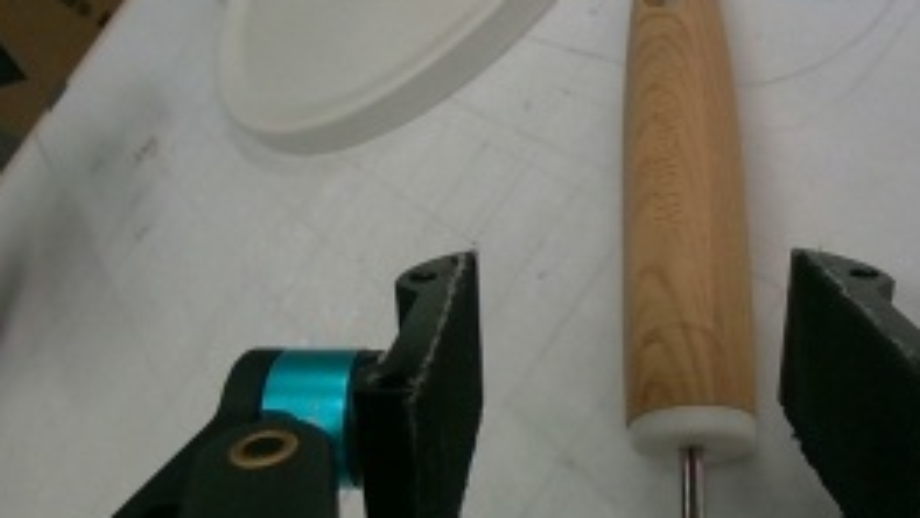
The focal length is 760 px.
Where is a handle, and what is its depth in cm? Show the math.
Pixel: (687, 257)
Endpoints: (627, 194), (743, 194)
Apparent span = 743 − 627 = 116 px
Real span ≈ 2.1 cm
Depth = focal length × real span ÷ apparent span = 760 × 2.1 ÷ 116 = 13.8 cm
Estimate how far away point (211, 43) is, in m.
0.352
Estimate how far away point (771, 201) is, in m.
0.144
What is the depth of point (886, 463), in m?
0.074
